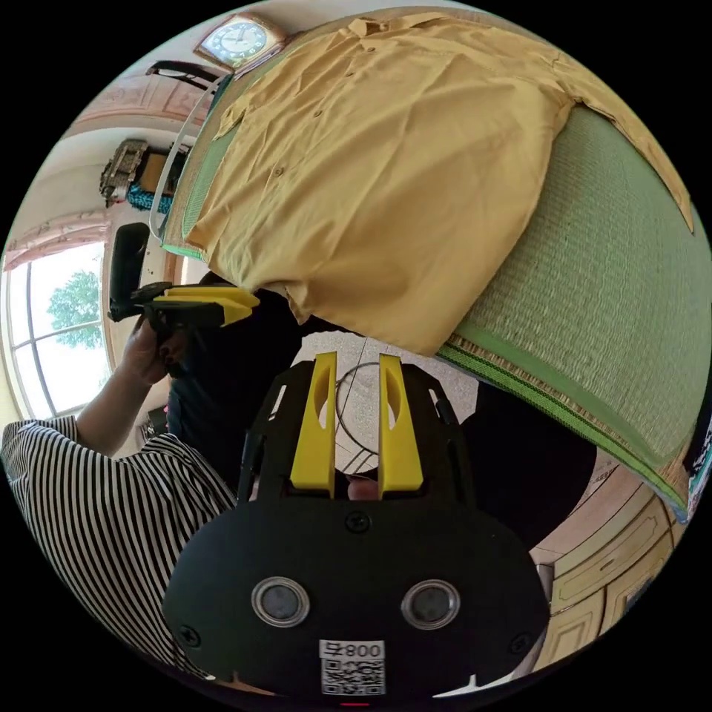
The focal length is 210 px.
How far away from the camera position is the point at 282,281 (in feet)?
0.653

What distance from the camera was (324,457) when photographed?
6.5cm

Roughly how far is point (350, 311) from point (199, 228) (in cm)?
32.9

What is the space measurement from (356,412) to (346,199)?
823 millimetres

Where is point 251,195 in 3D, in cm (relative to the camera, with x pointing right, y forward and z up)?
(-15.3, 21.2, 23.2)

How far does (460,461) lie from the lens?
65 mm

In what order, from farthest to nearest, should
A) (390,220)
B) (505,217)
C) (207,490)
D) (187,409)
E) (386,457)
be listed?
(187,409) → (207,490) → (390,220) → (505,217) → (386,457)

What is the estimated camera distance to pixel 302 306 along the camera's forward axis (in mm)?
191

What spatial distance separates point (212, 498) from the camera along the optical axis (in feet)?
0.625

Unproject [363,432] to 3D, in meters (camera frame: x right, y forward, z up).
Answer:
(0.014, 0.891, -0.315)

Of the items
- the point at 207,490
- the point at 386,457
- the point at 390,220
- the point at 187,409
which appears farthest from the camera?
the point at 187,409

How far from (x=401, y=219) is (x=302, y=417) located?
15.0 cm

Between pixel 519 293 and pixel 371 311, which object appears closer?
pixel 519 293

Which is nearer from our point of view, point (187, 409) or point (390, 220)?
point (390, 220)

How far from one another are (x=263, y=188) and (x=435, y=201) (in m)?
0.231

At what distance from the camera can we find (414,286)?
14.6 cm

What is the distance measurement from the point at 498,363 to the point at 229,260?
345mm

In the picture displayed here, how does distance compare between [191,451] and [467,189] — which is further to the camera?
[191,451]

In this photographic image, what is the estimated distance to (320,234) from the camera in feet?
0.560

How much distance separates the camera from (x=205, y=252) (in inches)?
10.54

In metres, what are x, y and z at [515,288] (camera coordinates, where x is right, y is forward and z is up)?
(0.111, 0.118, 0.052)

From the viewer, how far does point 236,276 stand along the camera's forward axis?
238mm

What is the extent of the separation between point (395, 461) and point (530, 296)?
14.4cm
